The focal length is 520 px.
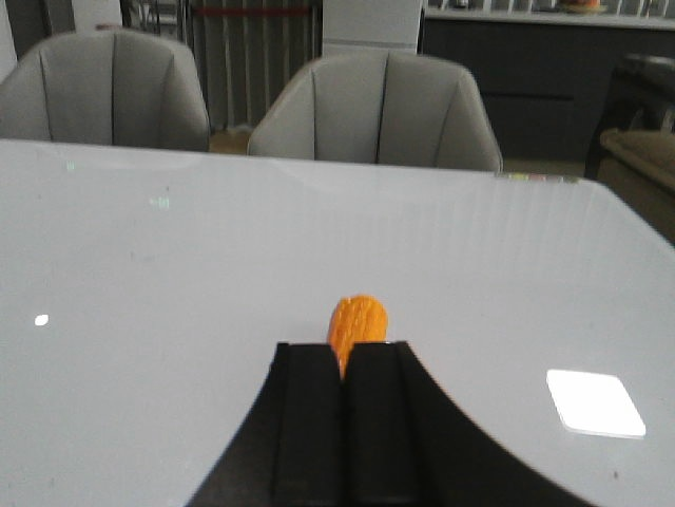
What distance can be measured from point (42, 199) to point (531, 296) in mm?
622

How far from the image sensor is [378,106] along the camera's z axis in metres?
1.046

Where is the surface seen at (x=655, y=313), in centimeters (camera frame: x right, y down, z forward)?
(30.9, 6.9, 50.4)

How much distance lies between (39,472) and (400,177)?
2.127ft

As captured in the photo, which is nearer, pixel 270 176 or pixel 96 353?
pixel 96 353

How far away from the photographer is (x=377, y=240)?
626mm

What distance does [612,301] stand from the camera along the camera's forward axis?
0.521m

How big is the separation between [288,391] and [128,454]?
0.280m

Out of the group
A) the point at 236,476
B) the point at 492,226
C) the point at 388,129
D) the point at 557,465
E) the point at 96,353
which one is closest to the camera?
the point at 236,476

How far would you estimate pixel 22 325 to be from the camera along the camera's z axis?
0.442 meters

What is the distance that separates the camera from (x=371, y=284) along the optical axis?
1.735 feet

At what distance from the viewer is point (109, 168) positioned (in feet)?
2.691

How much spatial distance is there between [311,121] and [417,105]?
209 millimetres

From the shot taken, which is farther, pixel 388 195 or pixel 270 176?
pixel 270 176

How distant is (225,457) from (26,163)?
89.9 centimetres

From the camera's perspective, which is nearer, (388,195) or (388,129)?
(388,195)

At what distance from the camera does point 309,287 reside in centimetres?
51.9

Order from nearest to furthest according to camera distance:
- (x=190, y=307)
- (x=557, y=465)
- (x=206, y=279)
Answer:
(x=557, y=465) < (x=190, y=307) < (x=206, y=279)

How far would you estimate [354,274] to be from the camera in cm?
54.8

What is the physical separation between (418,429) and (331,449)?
0.55 inches

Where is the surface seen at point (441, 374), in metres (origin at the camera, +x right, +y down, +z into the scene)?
(0.084, 0.104, 0.408)

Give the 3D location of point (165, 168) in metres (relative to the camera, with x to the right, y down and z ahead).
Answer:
(-0.271, -0.117, 0.837)

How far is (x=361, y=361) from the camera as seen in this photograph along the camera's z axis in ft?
0.357
